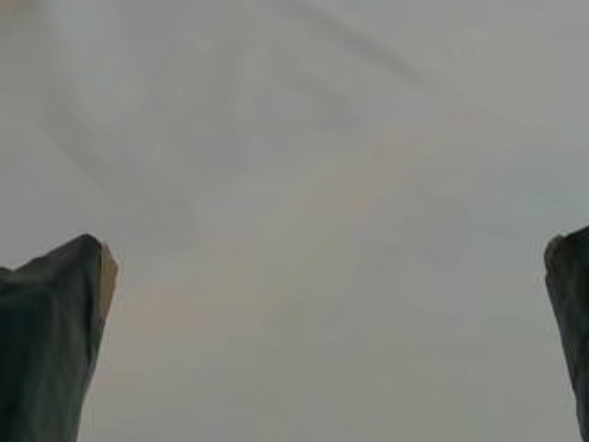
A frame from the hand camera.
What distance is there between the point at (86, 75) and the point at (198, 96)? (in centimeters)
5.8
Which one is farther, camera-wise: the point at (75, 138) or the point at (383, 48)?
point at (383, 48)
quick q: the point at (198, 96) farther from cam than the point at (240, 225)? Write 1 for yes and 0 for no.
1
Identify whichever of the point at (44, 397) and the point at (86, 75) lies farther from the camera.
point at (86, 75)
